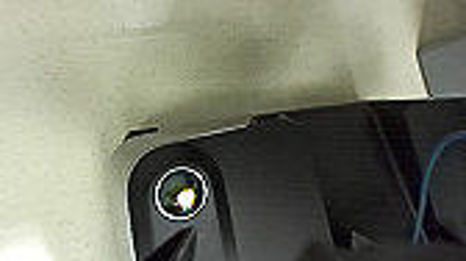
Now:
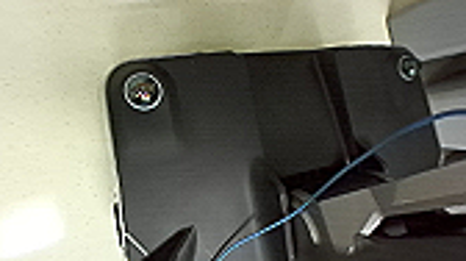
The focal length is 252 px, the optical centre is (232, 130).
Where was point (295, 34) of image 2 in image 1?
[324, 72]
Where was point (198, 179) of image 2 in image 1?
out of view
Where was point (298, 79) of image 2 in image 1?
[359, 143]
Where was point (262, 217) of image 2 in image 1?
out of view
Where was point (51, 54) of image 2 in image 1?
[45, 106]
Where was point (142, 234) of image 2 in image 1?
out of view
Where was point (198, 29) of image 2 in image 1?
[220, 70]
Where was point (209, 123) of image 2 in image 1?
[267, 225]
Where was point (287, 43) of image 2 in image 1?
[316, 82]
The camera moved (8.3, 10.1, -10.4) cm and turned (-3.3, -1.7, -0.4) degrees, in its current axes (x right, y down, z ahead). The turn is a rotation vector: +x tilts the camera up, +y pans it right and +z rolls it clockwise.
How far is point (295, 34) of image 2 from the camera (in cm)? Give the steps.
Match in image 1: (324, 72)
Lens distortion: small
With the camera's turn undone = (324, 72) rotated by (3.3, 1.7, 0.4) degrees = (335, 56)
Shift in x = 335 - 295 = 40 px
Pixels from centre = 335 - 232 = 103 px
Depth = (focal length * move right - pixels from centre * move ahead) / shift = (252 * 8.3 - 103 * (-10.4)) / 40 = (2091.6 - (-1071.2)) / 40 = 3162.8 / 40 = 79.1 cm
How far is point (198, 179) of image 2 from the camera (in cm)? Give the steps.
Match in image 1: out of view, so can't triangulate
Depth by eye ≈ 37.3 cm
